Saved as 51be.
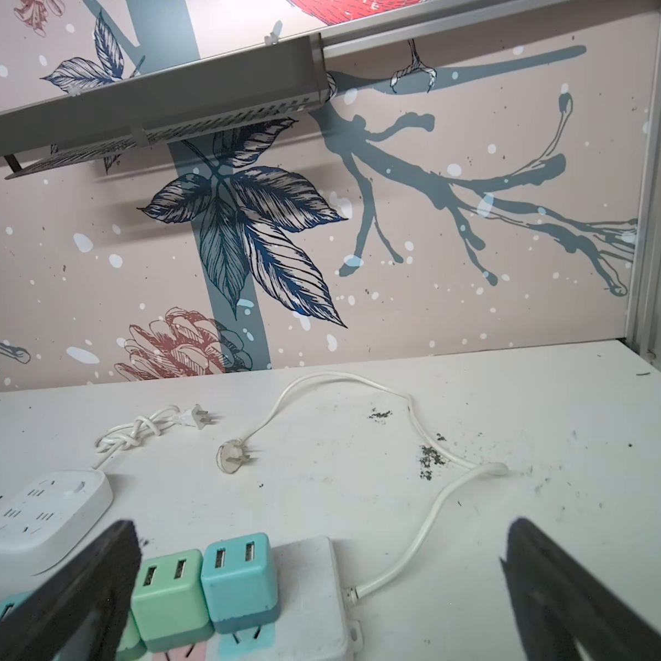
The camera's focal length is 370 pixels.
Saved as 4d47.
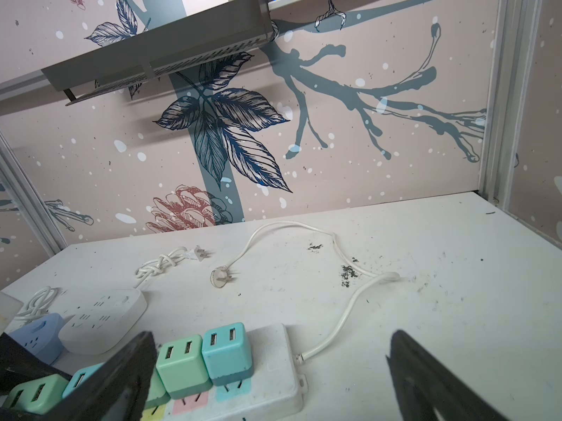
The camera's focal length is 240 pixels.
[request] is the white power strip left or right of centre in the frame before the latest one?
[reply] Left.
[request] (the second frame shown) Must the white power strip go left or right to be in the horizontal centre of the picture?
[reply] Right.
